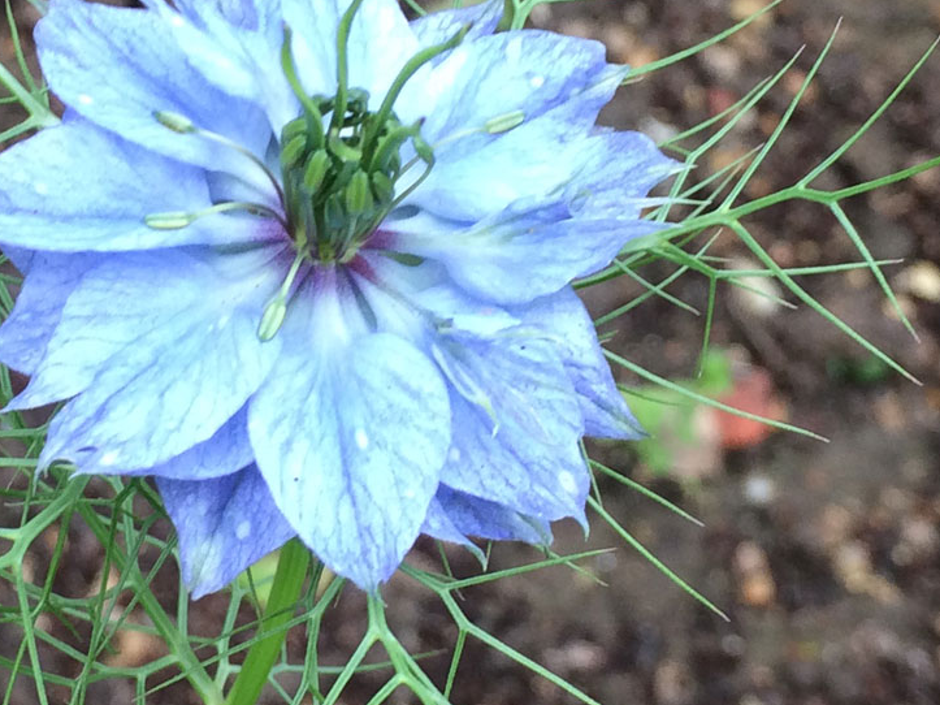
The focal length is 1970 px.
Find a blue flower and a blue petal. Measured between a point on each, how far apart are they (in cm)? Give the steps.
Blue flower: at (313, 258), depth ≈ 11.5 cm
Blue petal: at (85, 195), depth ≈ 10.8 cm
Difference across the image ≈ 1.3 cm
Depth difference = 11.5 - 10.8 = 0.7 cm
Straight-line distance = √(difference across the image² + depth difference²) = √(1.3² + 0.7²) = 1.5 cm
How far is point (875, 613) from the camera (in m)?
0.20
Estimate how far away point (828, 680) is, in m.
0.20
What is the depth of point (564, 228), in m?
0.11
